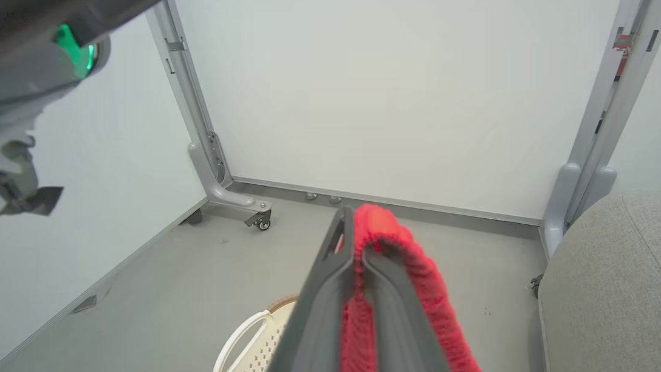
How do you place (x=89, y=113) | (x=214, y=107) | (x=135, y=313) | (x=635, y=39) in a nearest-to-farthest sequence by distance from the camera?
(x=635, y=39) < (x=89, y=113) < (x=135, y=313) < (x=214, y=107)

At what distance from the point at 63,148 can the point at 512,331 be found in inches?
35.22

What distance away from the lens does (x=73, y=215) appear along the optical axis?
58.9 cm

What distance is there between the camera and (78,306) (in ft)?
2.23

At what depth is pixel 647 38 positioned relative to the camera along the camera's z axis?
43.6 centimetres

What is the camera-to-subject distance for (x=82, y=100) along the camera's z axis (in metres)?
0.57

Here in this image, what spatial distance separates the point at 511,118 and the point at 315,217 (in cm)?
56.0

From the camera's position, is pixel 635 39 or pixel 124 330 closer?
pixel 635 39

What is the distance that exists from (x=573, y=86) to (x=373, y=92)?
1.254ft

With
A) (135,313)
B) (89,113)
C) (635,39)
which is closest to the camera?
(635,39)

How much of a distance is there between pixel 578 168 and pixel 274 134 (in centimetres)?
71.8

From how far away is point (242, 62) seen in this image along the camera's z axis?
2.478 feet

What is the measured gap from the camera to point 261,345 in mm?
451

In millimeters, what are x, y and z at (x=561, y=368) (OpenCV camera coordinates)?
(274, 217, 323)

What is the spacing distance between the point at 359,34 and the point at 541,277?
0.62 m

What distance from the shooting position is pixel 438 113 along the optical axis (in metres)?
0.64

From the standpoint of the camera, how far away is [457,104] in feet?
2.00

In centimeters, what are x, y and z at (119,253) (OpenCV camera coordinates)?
(-47.3, 15.1, 67.8)

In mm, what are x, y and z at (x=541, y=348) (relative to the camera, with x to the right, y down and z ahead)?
(370, 286, 485)

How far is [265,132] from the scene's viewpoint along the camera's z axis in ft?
2.76

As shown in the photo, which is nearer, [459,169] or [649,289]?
[649,289]

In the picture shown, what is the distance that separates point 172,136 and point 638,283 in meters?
0.88

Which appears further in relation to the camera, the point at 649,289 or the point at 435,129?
the point at 435,129
